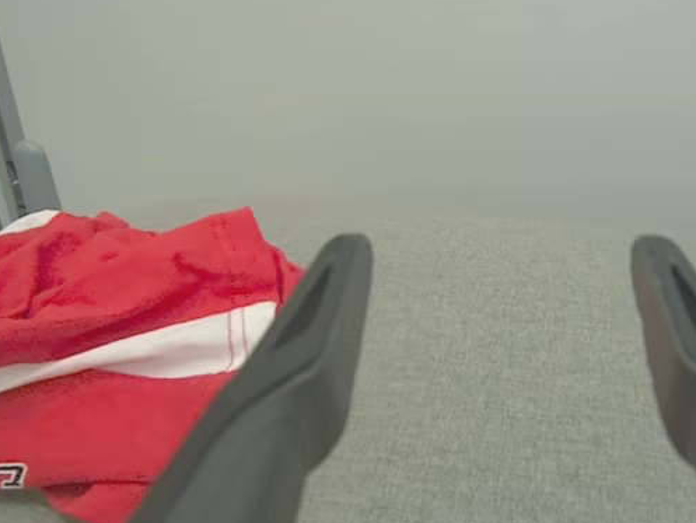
| depth reading for the spot at pixel (319, 46) | 72 cm |
| foreground pick, the spot at pixel (62, 104) vs the spot at pixel (454, 227) | The spot at pixel (454, 227) |
| depth at the spot at pixel (615, 271) | 36 cm |
